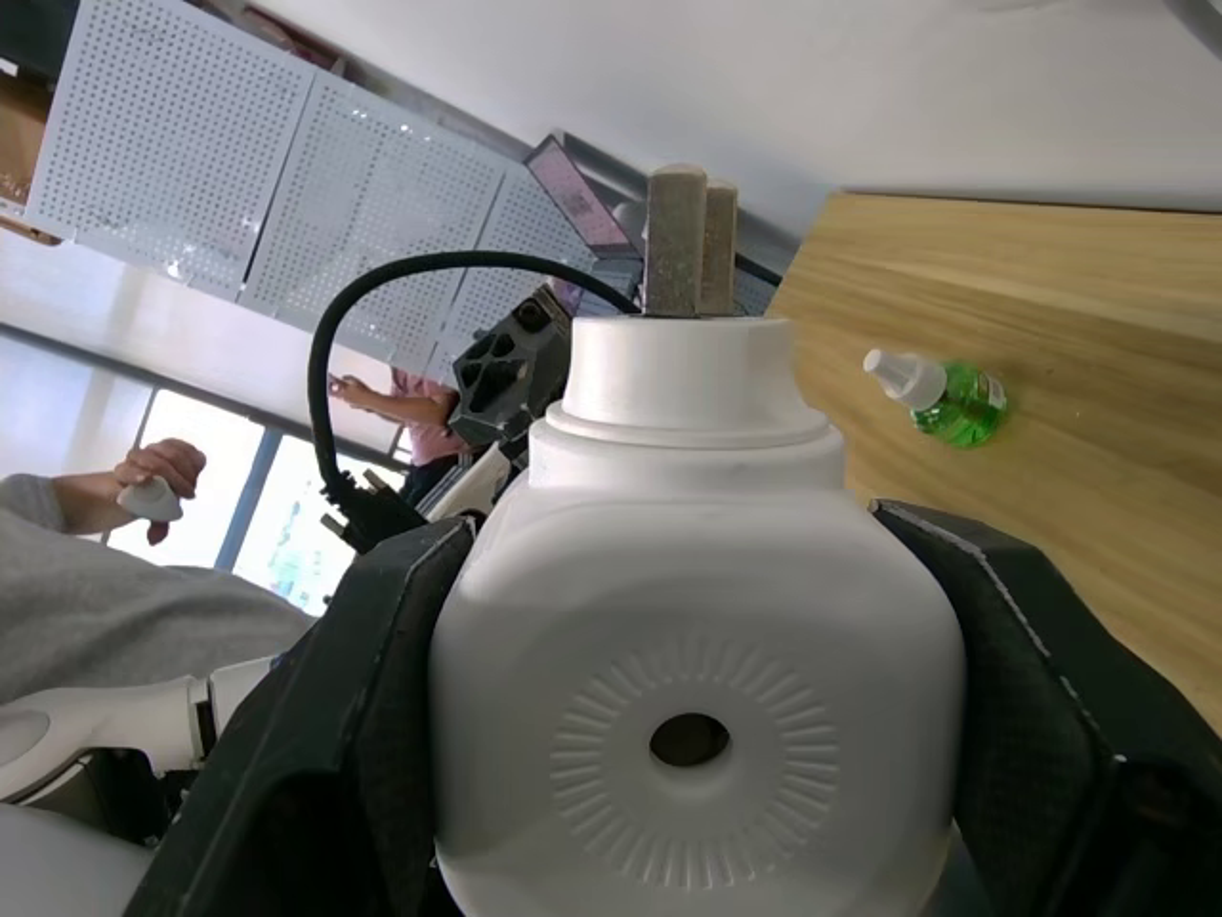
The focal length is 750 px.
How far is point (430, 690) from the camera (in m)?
0.077
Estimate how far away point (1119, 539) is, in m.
0.341
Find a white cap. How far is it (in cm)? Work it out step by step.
Position in the image: (913, 381)
Edge pixels: (866, 357), (943, 395)
Apparent size = sqrt((943 - 866)^2 + (395 - 357)^2) = 86 px
Real size: about 4.6 cm
Distance from the camera = focal length * real size / apparent size = 750 * 4.6 / 86 = 40.1 cm
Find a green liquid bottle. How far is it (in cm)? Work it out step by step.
Position in the image: (957, 402)
Edge pixels: (866, 357), (997, 423)
Apparent size = sqrt((997 - 866)^2 + (423 - 357)^2) = 147 px
Real size: about 8.3 cm
Distance from the camera = focal length * real size / apparent size = 750 * 8.3 / 147 = 42.3 cm
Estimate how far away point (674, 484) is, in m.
0.079
